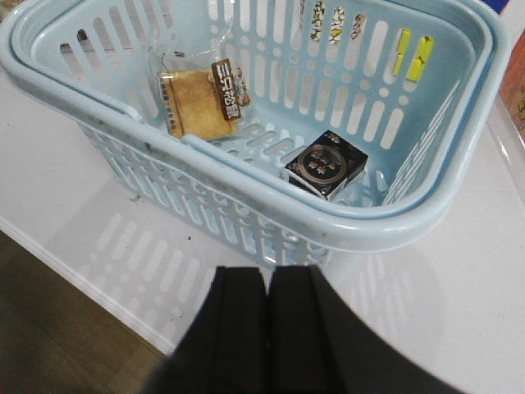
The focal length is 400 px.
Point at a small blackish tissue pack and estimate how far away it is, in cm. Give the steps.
Position in the image: (326, 166)
Edges: (308, 146), (342, 185)
Apparent size = sqrt((342 - 308)^2 + (185 - 146)^2) = 52 px
Actual size ≈ 5.5 cm
Distance = focal length * actual size / apparent size = 400 * 5.5 / 52 = 42.3 cm
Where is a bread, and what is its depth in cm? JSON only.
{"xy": [199, 97], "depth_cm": 41.1}
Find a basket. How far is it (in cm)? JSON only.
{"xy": [247, 176], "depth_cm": 21.3}
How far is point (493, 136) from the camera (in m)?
0.464
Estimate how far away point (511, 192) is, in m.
0.423
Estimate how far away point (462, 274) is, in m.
0.375
